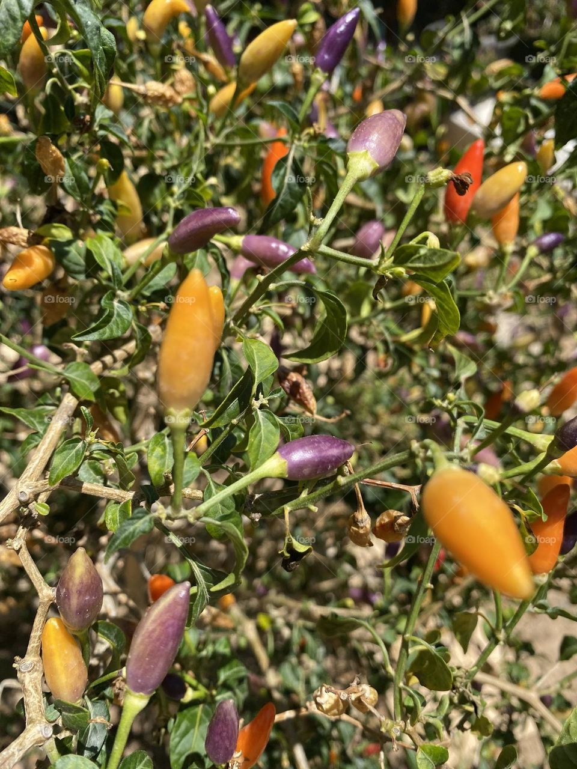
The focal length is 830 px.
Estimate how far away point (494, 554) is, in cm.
15.9
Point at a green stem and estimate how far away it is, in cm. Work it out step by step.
Pixel: (412, 628)
Endpoints: (395, 718), (436, 541)
Span in pixels = sqrt((436 - 395)**2 + (718 - 541)**2) = 182 px
Physical span ~ 5.0 cm
Distance = focal length * physical span / span in pixels = 830 * 5.0 / 182 = 22.8 cm
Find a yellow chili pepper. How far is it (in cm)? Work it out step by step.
Pixel: (63, 662)
Endpoints: (51, 617), (72, 702)
Span in pixels = sqrt((72 - 51)**2 + (702 - 617)**2) = 88 px
Physical span ~ 2.1 cm
Distance = focal length * physical span / span in pixels = 830 * 2.1 / 88 = 19.8 cm
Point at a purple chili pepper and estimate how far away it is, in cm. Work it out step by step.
Pixel: (158, 640)
Endpoints: (134, 693), (183, 582)
Span in pixels = sqrt((183 - 134)**2 + (693 - 582)**2) = 121 px
Physical span ~ 2.6 cm
Distance = focal length * physical span / span in pixels = 830 * 2.6 / 121 = 17.8 cm
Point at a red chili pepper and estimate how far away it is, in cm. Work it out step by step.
Pixel: (549, 530)
Endpoints: (539, 574), (562, 485)
Span in pixels = sqrt((562 - 539)**2 + (574 - 485)**2) = 92 px
Physical span ~ 2.6 cm
Distance = focal length * physical span / span in pixels = 830 * 2.6 / 92 = 23.5 cm
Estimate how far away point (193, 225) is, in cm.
21.9
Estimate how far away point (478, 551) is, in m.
0.16
